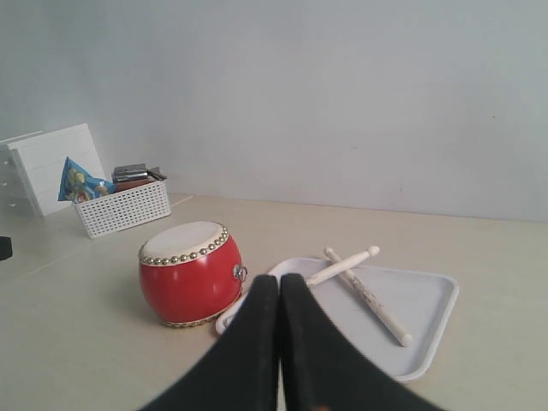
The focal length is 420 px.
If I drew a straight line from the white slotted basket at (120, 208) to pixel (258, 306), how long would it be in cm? 94.4 cm.
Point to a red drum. (189, 272)
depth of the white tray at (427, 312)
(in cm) 47.6 cm.
